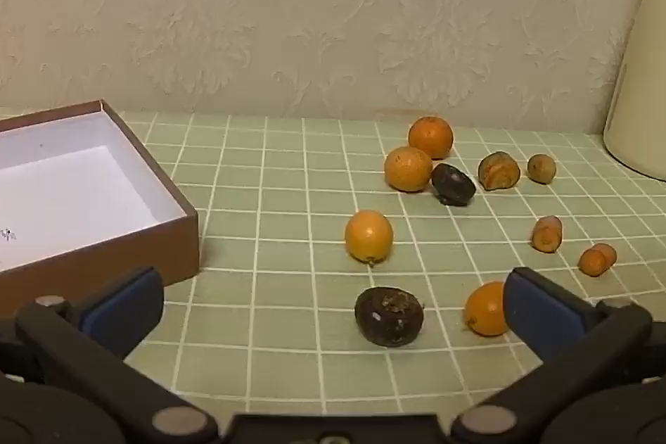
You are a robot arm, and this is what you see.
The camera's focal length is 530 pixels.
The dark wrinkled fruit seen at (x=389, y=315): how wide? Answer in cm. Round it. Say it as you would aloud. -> four centimetres
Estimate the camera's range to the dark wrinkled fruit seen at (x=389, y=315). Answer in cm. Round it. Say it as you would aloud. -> twenty-seven centimetres
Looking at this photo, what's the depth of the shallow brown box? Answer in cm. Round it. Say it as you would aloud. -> thirty-four centimetres
